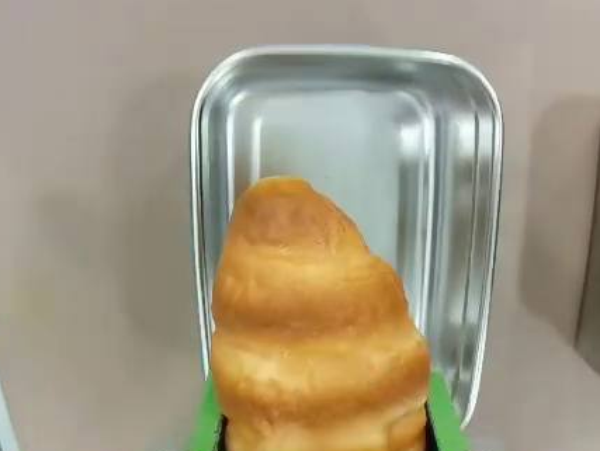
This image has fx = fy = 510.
Work out how far the spot at (217, 299) is from the camera's viewpoint. Round it.
The spot at (217, 299) has a depth from the camera of 11 centimeters.
Work out how far the bread at (318, 358) is from the camera's viewpoint. Round it.
The bread at (318, 358) has a depth from the camera of 10 centimeters.
Work out how far the spot at (283, 83) is from the camera's viewpoint. Round it.
The spot at (283, 83) has a depth from the camera of 23 centimeters.
Work out how far the spot at (321, 287) is from the camera's viewpoint. Round it.
The spot at (321, 287) has a depth from the camera of 10 centimeters.
Work out how far the spot at (484, 271) is from the camera's viewpoint. Round it.
The spot at (484, 271) has a depth from the camera of 22 centimeters.
Work out how far the spot at (448, 259) is from the camera's viewpoint. Round it.
The spot at (448, 259) has a depth from the camera of 25 centimeters.
